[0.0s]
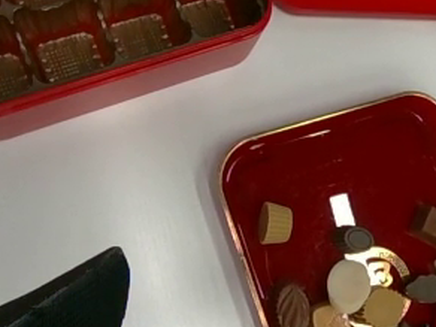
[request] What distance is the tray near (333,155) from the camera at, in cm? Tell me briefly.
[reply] Somewhere near 38.3 centimeters.
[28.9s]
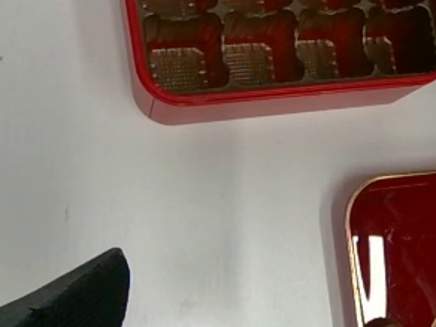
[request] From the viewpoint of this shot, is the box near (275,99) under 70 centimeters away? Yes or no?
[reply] yes
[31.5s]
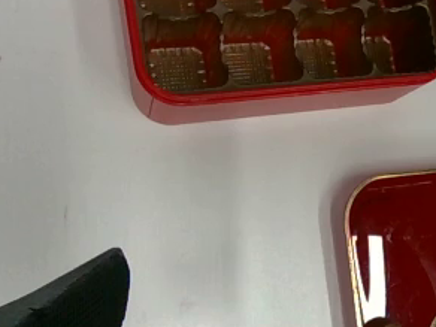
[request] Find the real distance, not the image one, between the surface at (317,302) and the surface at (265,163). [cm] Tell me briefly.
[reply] About 9.3 centimeters, straight-line.
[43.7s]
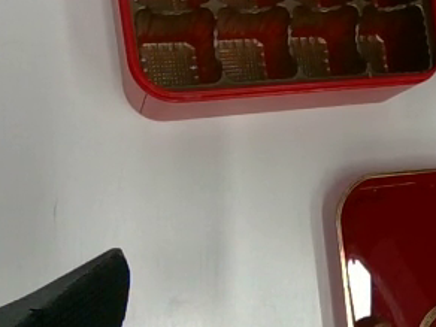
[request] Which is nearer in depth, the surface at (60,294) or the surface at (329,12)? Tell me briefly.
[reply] Going with the surface at (60,294).
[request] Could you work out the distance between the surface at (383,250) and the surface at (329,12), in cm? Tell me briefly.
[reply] Approximately 15.5 centimeters.
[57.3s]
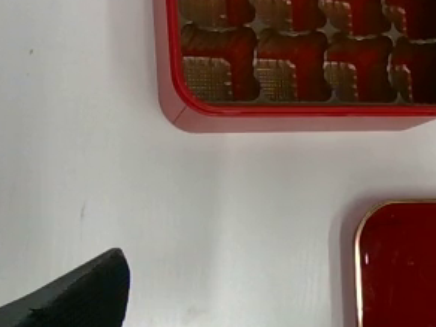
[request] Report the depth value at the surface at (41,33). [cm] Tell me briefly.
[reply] Somewhere near 35.1 centimeters.
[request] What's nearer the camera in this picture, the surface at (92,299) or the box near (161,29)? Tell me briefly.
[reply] The surface at (92,299) sits closer.
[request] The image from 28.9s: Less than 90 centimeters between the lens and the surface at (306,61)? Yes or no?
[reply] yes
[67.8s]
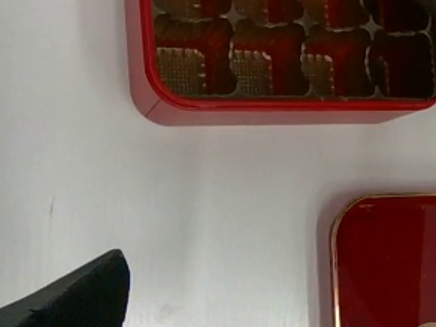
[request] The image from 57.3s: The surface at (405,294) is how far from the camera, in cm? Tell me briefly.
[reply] Estimated at 37.6 centimeters.
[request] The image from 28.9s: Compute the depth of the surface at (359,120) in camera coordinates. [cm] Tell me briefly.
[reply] About 38.2 centimeters.
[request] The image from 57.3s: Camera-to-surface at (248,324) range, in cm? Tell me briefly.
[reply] About 35.4 centimeters from the camera.
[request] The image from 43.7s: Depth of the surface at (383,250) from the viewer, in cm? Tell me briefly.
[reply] Estimated at 37.2 centimeters.
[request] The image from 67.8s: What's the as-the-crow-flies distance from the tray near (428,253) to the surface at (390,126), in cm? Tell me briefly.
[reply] Estimated: 9.3 centimeters.
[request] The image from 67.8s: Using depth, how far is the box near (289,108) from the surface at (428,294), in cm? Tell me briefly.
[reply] I get 17.7 centimeters.
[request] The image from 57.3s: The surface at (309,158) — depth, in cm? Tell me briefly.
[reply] 37.7 centimeters, roughly.
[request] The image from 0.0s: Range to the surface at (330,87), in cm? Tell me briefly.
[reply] Close to 39.2 centimeters.
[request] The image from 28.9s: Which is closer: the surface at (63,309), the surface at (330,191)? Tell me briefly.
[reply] The surface at (63,309) is the nearer one.
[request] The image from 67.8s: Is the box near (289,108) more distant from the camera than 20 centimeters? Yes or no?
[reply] yes
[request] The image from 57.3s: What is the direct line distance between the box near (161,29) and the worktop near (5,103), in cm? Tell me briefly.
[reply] I get 9.4 centimeters.
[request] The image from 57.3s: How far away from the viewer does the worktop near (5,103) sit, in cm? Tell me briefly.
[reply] It's roughly 34.2 centimeters from the lens.
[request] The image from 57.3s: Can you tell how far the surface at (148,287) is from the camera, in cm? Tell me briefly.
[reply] Somewhere near 34.5 centimeters.
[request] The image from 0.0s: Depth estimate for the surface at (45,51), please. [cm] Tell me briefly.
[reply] About 35.9 centimeters.
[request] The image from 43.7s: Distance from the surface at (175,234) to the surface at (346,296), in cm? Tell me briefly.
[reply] ~11.2 centimeters
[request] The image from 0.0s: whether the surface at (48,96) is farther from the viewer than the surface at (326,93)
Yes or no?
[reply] no
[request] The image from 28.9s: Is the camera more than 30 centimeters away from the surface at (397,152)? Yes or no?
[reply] yes
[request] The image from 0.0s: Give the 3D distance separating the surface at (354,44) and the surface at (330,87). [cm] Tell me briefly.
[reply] About 3.7 centimeters, straight-line.
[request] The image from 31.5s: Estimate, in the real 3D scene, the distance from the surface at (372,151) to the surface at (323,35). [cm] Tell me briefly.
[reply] Roughly 8.2 centimeters.
